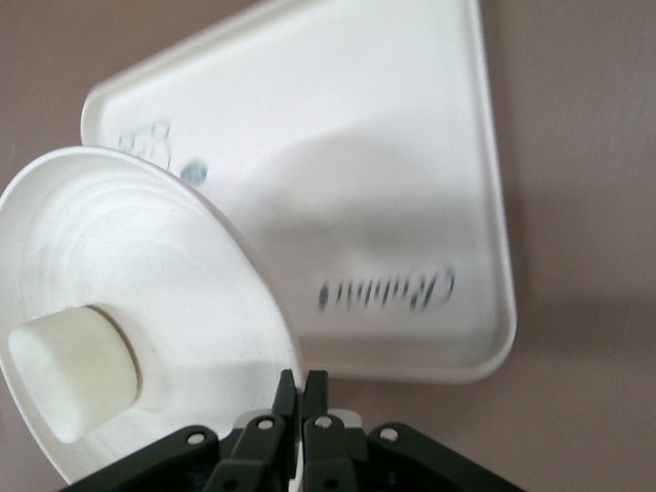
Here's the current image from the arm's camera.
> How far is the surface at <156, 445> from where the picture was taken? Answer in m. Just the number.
0.107
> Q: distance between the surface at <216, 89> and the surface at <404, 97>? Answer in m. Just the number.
0.134
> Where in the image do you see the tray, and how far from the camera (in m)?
<388, 154>, 0.220 m
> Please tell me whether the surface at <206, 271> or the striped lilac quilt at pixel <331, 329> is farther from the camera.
Not visible
